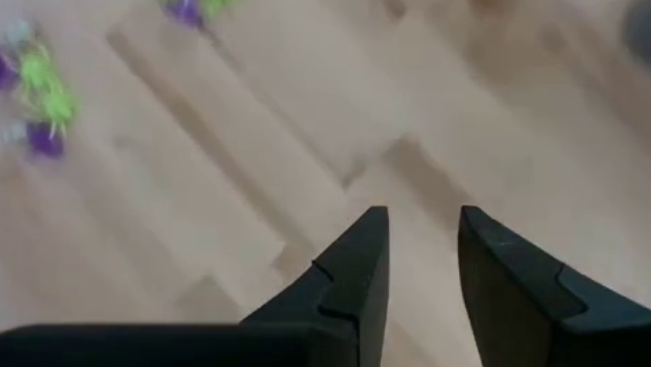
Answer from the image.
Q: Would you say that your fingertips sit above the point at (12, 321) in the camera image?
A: Yes.
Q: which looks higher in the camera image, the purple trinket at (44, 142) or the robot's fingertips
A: The purple trinket at (44, 142).
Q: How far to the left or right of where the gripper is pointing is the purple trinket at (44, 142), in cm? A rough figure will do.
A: 21 centimeters left.
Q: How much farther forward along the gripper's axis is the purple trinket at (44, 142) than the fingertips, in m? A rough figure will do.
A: 0.14 meters.
